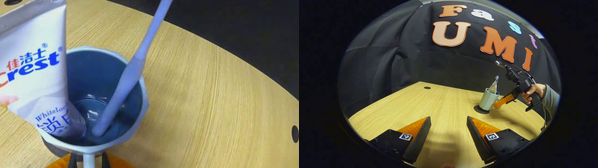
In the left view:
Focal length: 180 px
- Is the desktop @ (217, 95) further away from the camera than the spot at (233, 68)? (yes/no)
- No.
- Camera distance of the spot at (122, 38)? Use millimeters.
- 379 mm.
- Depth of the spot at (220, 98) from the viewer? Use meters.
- 0.346 m.
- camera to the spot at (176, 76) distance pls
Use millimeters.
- 347 mm.
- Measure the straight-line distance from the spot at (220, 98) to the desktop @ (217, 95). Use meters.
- 0.011 m.
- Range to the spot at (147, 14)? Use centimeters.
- 45.8 cm.
